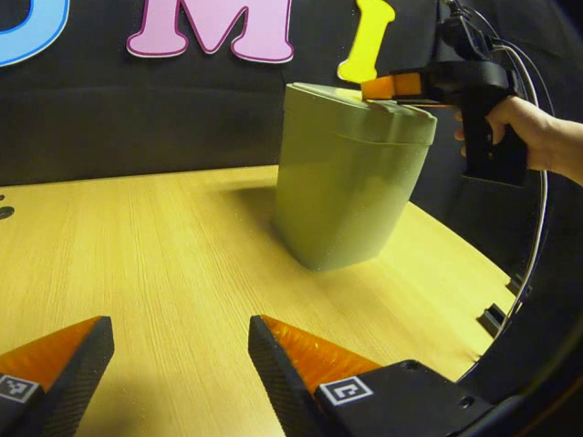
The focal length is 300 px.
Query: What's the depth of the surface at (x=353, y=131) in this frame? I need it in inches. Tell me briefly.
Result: Relative to the camera, the surface at (x=353, y=131) sits at a depth of 13.4 inches.
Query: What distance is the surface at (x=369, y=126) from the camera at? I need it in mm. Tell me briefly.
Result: The surface at (x=369, y=126) is at a depth of 332 millimetres.
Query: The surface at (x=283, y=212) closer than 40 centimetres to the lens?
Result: No.
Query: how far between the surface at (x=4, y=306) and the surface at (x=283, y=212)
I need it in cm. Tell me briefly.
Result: The 3D distance between the surface at (x=4, y=306) and the surface at (x=283, y=212) comes to 49.8 centimetres.
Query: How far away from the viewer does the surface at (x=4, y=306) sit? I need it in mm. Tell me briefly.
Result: From where the picture was taken, the surface at (x=4, y=306) is about 237 millimetres away.
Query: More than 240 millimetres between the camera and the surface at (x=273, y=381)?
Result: No.
